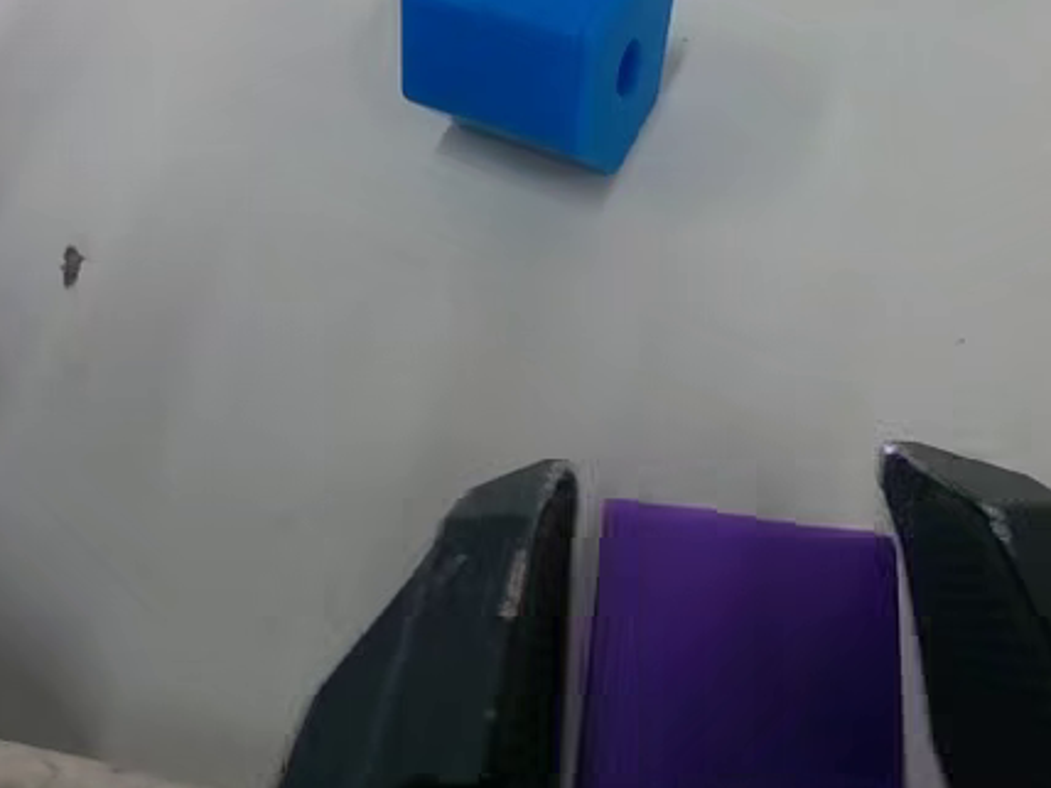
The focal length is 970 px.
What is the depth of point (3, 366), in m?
0.141
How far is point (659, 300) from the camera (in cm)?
13.7
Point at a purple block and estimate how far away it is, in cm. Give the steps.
Location: (742, 668)
Opposite edges: (586, 657), (899, 685)
Apparent size = √((899 − 586)² + (685 − 657)²) = 314 px
True size ≈ 2.9 cm
Depth = focal length × true size / apparent size = 970 × 2.9 / 314 = 9.0 cm
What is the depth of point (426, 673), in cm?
6.3
